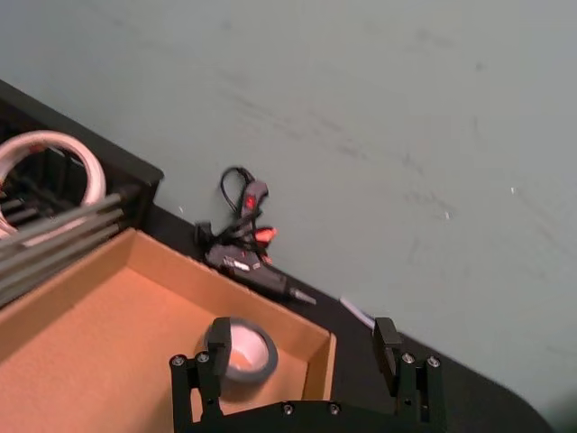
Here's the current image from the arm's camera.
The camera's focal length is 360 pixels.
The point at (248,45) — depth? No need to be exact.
about 35 cm
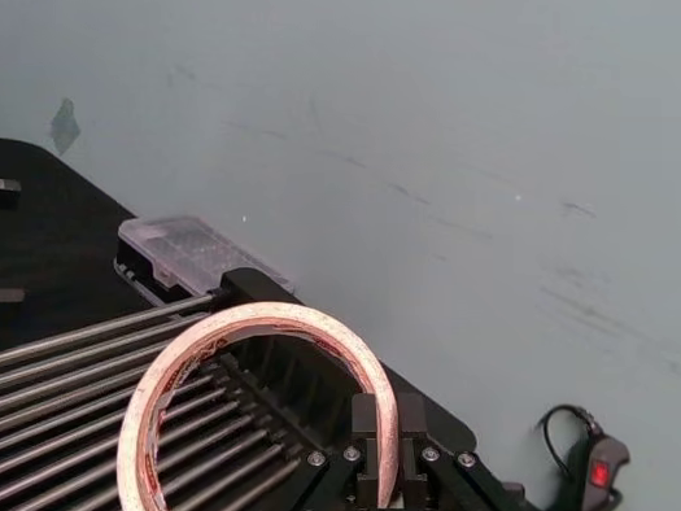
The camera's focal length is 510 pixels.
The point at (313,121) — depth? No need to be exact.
about 46 cm
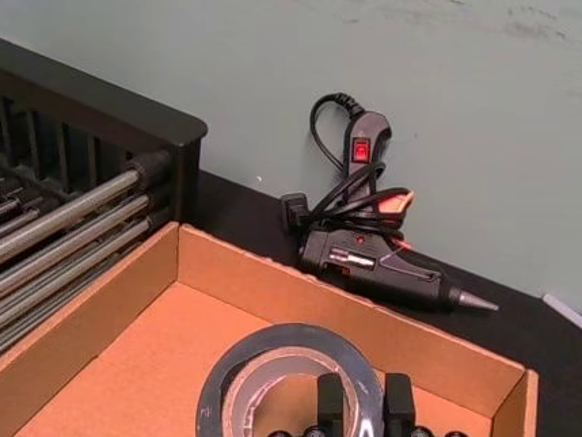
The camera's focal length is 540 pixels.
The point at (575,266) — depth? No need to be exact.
about 33 cm
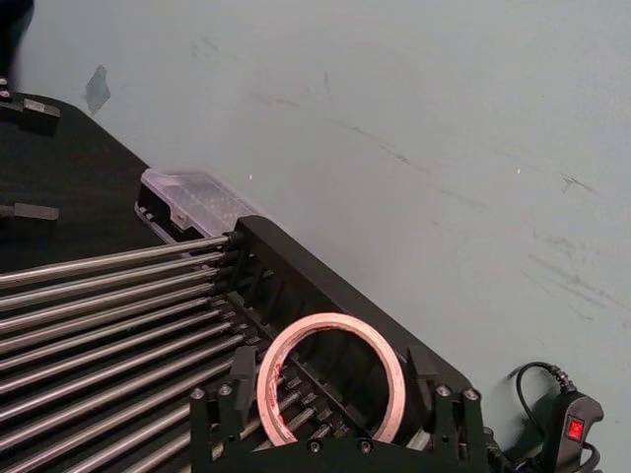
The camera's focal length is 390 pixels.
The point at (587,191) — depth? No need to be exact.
about 27 cm
